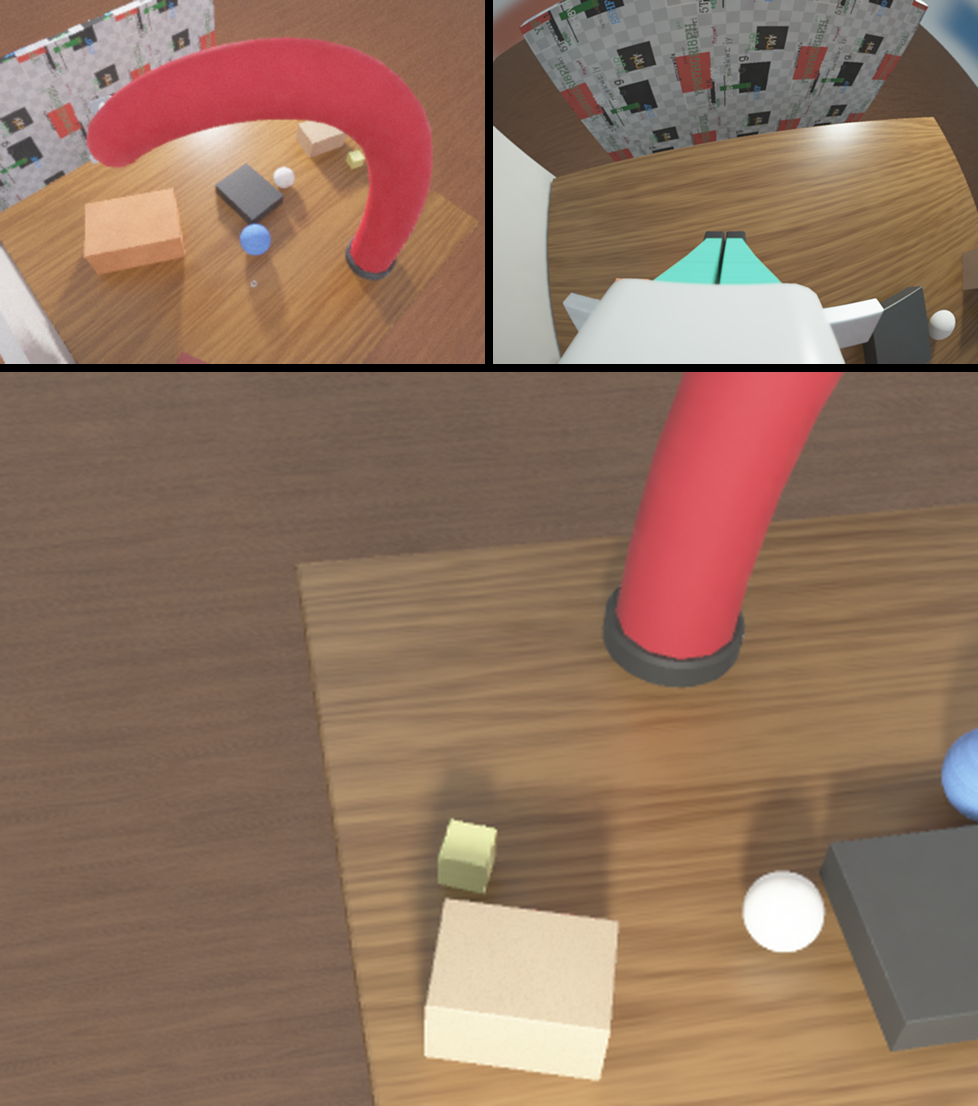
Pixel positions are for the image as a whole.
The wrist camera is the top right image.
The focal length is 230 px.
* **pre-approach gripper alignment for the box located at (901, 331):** Right: 19.4 cm, then down: 15.4 cm.
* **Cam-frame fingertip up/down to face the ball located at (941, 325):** Down.
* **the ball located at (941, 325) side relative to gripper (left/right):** Right.
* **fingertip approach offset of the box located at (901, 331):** 3.1 cm.
